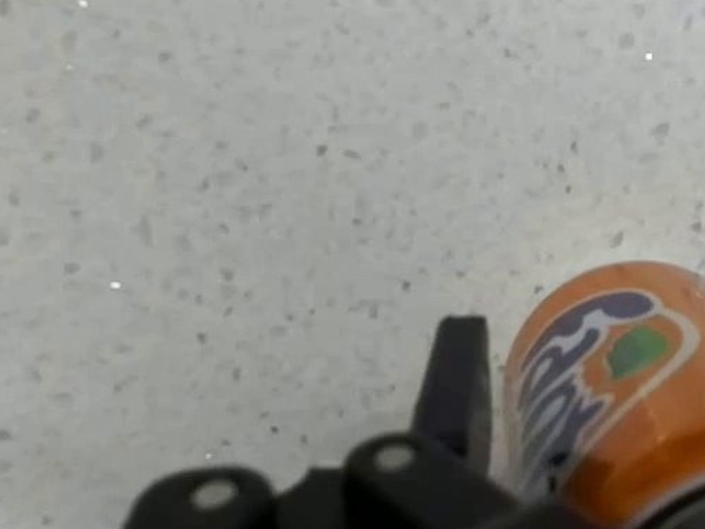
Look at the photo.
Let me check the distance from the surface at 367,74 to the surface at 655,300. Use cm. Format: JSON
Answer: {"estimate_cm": 7.1}
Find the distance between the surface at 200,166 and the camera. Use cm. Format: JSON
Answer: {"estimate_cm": 20.3}
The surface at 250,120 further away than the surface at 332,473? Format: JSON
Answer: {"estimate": true}
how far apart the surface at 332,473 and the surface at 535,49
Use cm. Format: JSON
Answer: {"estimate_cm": 10.7}
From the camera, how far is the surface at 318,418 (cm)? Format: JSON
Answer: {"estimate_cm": 21.1}
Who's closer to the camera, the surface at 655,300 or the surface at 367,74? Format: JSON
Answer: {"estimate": "surface at 655,300"}
